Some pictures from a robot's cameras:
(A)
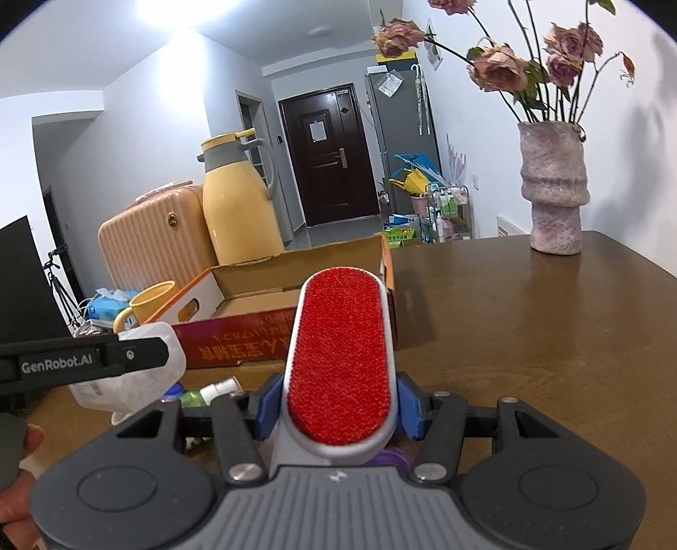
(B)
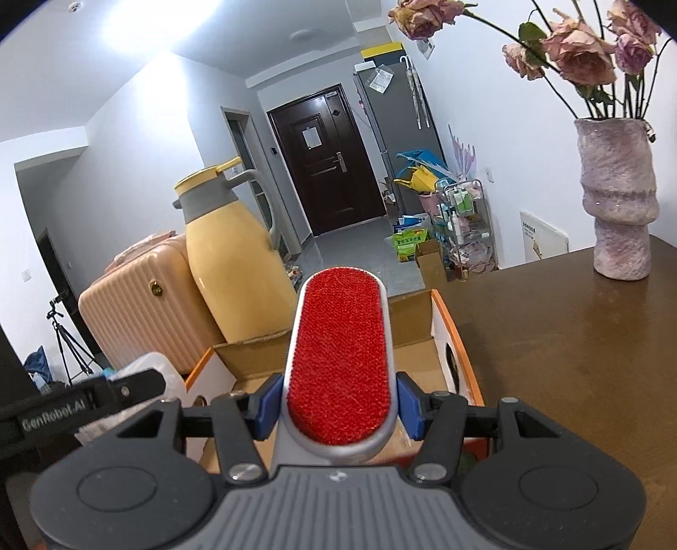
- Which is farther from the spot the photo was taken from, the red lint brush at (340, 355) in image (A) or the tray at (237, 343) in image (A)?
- the tray
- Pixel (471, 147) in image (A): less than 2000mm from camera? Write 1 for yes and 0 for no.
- 1
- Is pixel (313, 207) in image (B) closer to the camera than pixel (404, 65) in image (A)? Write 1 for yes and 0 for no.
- 0
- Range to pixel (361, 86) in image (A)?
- 3773mm
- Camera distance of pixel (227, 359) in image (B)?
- 445mm
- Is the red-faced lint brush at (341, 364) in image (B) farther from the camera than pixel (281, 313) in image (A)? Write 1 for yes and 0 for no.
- 0
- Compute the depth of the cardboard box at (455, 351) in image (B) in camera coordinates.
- 268mm
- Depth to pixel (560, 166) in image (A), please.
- 383mm
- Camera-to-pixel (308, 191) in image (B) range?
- 4462mm
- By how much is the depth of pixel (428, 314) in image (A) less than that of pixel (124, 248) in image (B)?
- 2408mm
